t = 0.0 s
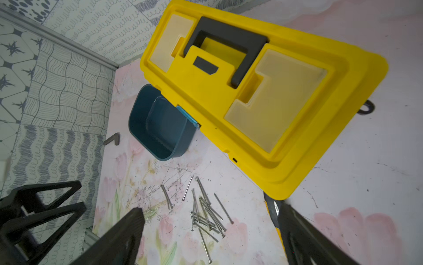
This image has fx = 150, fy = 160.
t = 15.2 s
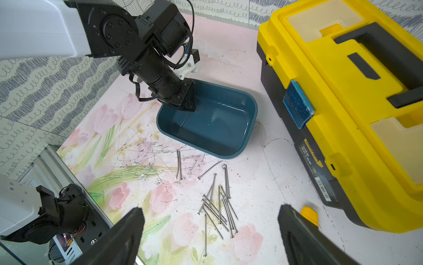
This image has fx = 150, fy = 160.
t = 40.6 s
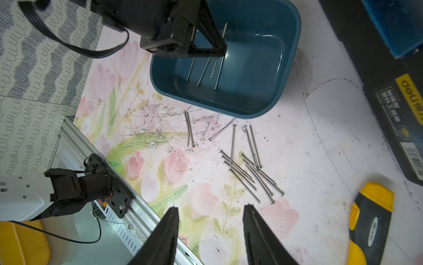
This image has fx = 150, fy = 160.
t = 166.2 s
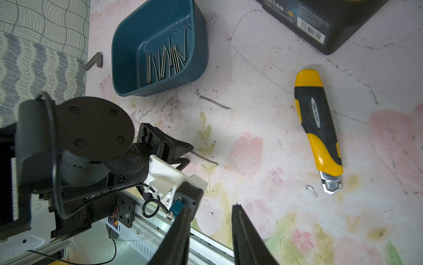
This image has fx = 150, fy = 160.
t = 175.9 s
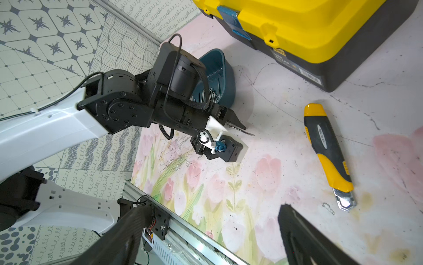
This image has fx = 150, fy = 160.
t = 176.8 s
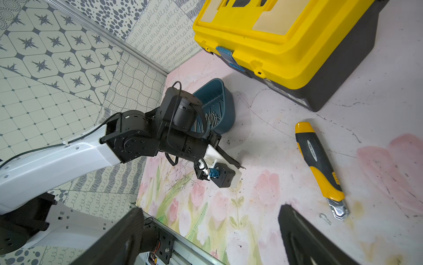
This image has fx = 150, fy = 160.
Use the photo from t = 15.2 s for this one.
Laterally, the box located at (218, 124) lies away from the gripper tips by 2 centimeters to the right.
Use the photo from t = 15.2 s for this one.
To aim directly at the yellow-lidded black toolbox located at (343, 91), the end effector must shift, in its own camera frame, up.
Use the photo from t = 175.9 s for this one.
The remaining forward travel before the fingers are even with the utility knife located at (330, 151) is 13 centimeters.
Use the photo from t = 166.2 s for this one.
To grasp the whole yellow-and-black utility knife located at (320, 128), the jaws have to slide right.
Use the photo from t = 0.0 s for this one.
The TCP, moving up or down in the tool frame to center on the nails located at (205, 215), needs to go 26 centimeters down.
